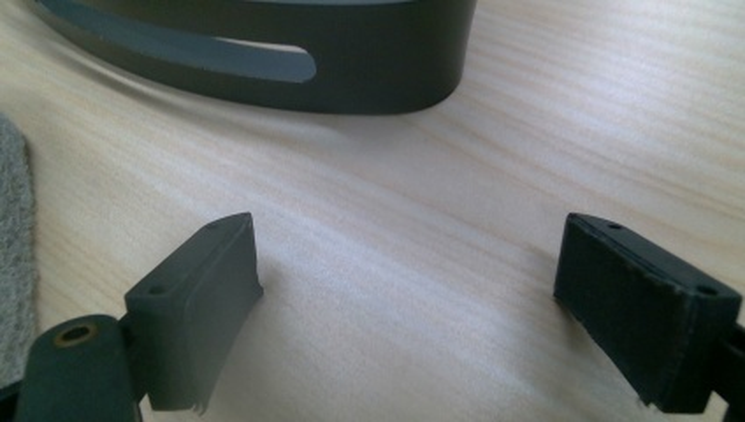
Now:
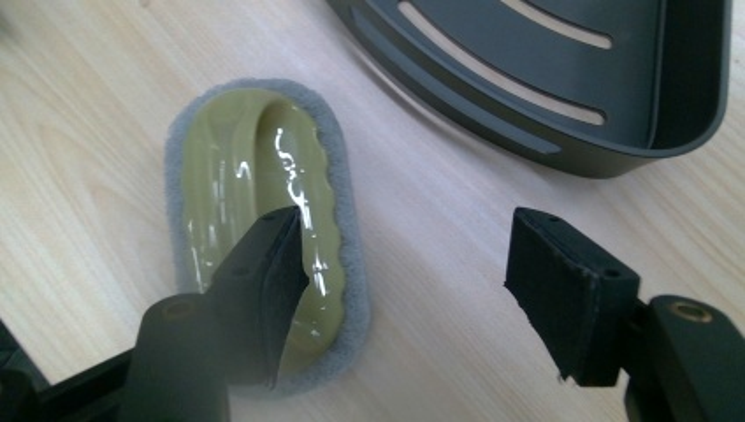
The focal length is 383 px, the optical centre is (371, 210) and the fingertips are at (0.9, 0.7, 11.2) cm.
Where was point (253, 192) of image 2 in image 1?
out of view
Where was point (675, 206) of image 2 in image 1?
[526, 121]
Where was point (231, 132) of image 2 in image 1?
out of view
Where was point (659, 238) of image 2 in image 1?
[521, 162]
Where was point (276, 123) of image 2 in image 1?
out of view
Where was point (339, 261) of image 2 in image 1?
out of view
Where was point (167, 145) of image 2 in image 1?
out of view
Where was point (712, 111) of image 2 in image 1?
out of view
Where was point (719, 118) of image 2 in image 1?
out of view
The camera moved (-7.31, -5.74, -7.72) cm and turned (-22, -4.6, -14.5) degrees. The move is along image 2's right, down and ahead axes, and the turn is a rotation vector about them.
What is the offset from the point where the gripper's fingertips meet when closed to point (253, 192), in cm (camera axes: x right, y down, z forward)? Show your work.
Same point in image 1: out of view, so can't triangulate
Depth by eye ≈ 14.0 cm
Right of the camera = (x − centre x) × depth / focal length = (253 − 371) × 14.0 / 383 = -4.3 cm
Down from the camera = (y − centre y) × depth / focal length = (192 − 210) × 14.0 / 383 = -0.7 cm
From the fingertips = (right, down, depth) − fingertips = (-4.3, -0.7, 14.0) − (0.9, 0.7, 11.2) = (-5.2, -1.4, 2.8) cm
Between the fingers? no
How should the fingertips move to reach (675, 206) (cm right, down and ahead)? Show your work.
Same point in image 1: (526, 121)
Lens distortion: small
Corrected for the turn = (526, 121) rotated by (22, 4.6, 14.5) degrees = (635, -5)
Shift in y = -5 − 206 = -211 px
Pixels from centre = -5 − 210 = -215 px
Depth = (focal length × move down − pixels from centre × move ahead) / shift = (383 × (-5.74) − (-215) × (-7.72)) / (-211) = (-2198.42 − 1659.8) / (-211) = -3858.22 / (-211) = 18.3 cm
Right of the camera ≈ 14.7 cm
Down from the camera ≈ -0.2 cm
From the fingertips = (right, down, depth) − fingertips = (14.7, -0.2, 18.3) − (0.9, 0.7, 11.2) = (13.8, -0.9, 7.1) cm
Between the fingers? no
